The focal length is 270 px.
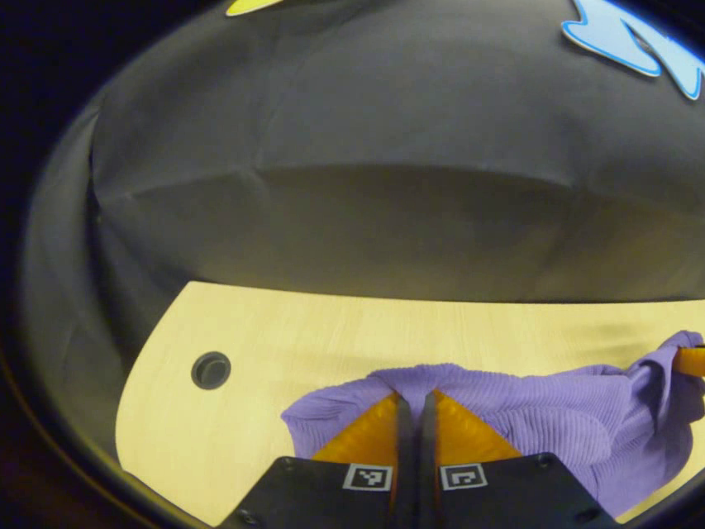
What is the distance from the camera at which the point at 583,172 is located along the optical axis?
0.531 ft

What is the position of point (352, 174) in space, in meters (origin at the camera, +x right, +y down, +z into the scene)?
(-0.003, -0.091, 0.227)

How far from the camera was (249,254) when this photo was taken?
0.341 m

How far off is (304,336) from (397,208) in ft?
0.645

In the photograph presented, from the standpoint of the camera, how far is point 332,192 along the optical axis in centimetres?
24.6

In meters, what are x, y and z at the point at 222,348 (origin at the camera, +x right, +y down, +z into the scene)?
(-0.176, 0.117, 0.301)

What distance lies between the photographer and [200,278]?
0.414 metres

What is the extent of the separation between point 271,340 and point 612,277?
0.458 metres

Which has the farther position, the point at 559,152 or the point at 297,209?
the point at 297,209

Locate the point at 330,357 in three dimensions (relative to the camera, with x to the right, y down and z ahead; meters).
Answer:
(-0.028, 0.114, 0.273)

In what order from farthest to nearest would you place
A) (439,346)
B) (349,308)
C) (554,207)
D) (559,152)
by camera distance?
(349,308), (439,346), (554,207), (559,152)

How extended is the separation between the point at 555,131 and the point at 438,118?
0.351 feet

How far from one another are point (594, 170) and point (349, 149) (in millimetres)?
233

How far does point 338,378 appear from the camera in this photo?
250mm

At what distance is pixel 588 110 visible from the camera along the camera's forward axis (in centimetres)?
12.2

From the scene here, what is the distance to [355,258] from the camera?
304 mm

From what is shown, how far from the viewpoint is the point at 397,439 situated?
0.087m

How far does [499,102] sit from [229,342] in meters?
0.411

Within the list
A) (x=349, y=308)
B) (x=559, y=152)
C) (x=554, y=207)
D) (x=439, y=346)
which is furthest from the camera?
(x=349, y=308)

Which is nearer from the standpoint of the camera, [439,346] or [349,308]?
[439,346]

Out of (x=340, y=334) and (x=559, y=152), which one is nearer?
(x=559, y=152)

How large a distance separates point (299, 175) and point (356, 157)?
59 millimetres

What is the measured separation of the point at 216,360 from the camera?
28.4 centimetres
